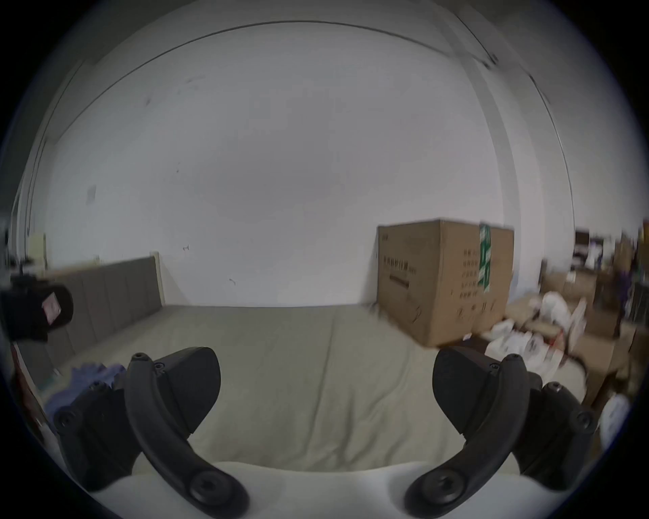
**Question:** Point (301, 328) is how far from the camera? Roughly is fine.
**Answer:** Close to 87cm.

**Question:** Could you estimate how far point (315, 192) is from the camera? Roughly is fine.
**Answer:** 112cm, roughly.

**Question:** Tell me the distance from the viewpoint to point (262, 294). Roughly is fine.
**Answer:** The depth is 115cm.

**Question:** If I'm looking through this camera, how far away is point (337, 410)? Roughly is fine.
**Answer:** Depth: 38cm.

